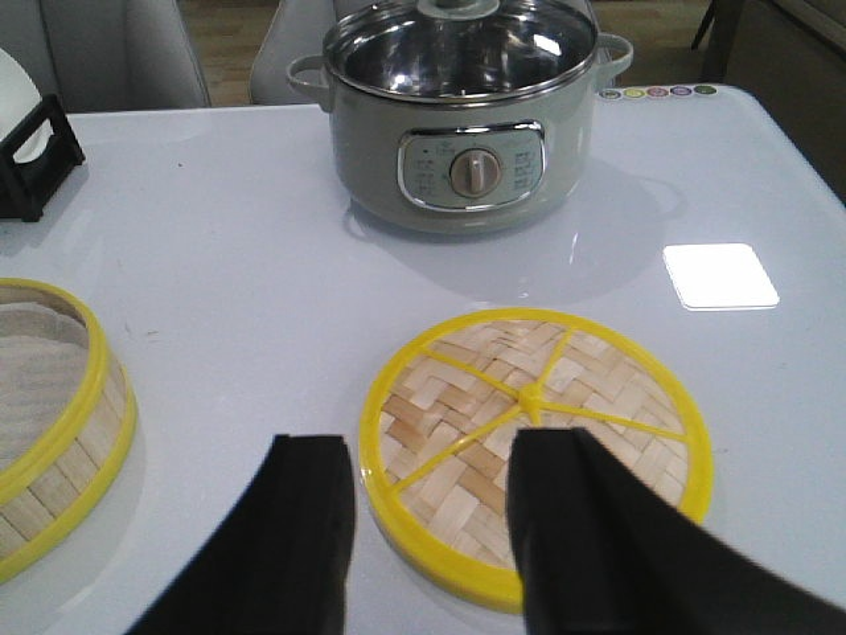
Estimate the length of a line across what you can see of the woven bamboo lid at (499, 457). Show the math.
Real size: about 22.0 cm
Endpoints: (377, 519), (668, 372)
Size in pixels = sqrt((668 - 377)^2 + (519 - 372)^2) = 326 px
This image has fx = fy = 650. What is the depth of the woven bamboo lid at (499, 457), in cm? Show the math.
Distance = focal length * real size / size in pixels = 650 * 22.0 / 326 = 43.9 cm
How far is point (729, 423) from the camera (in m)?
0.440
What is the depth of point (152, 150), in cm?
73.7
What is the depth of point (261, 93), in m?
0.850
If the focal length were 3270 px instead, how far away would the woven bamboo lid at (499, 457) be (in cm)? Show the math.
Distance = focal length * real size / size in pixels = 3270 * 22.0 / 326 = 220.7 cm
